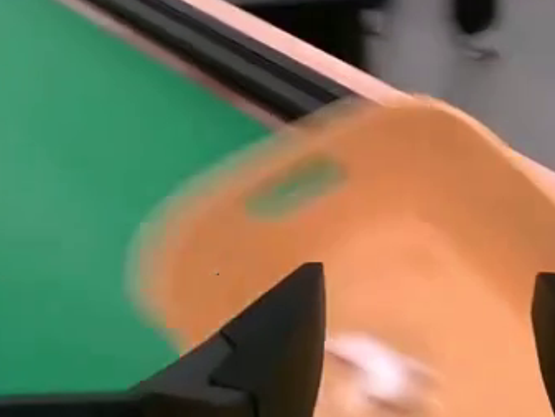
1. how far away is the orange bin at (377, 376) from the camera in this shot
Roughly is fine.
17 cm
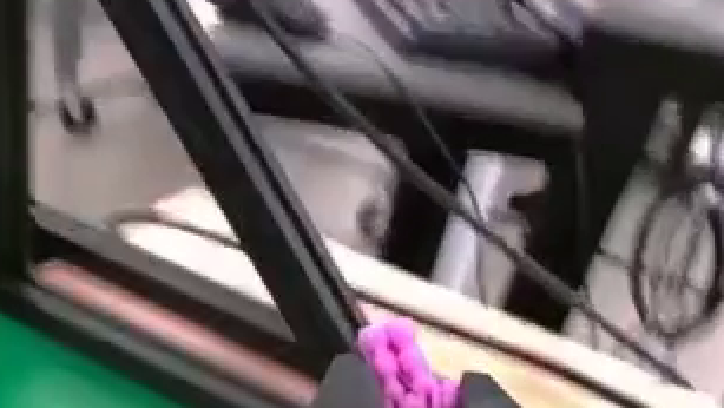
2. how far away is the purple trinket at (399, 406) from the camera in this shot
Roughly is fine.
9 cm
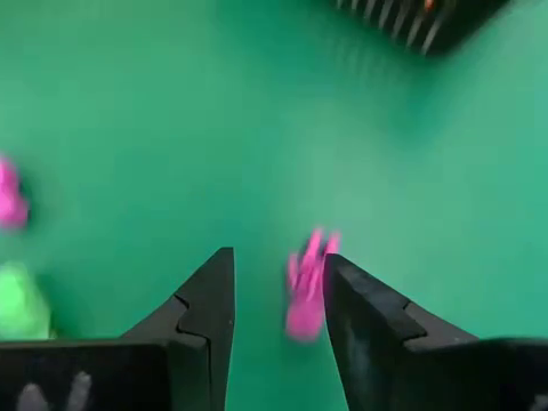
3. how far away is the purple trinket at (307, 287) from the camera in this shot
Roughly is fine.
14 cm
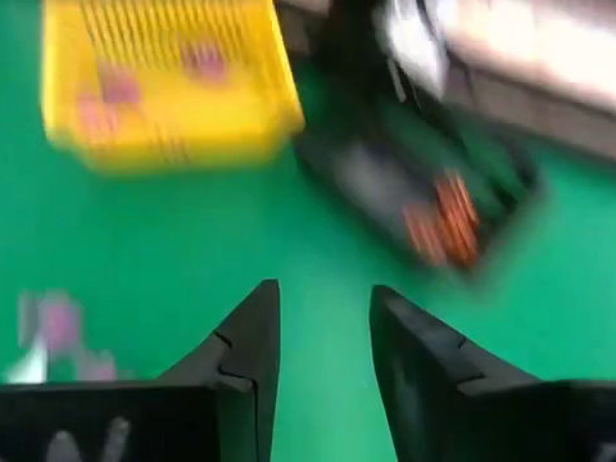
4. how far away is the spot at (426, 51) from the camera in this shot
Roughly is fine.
31 cm
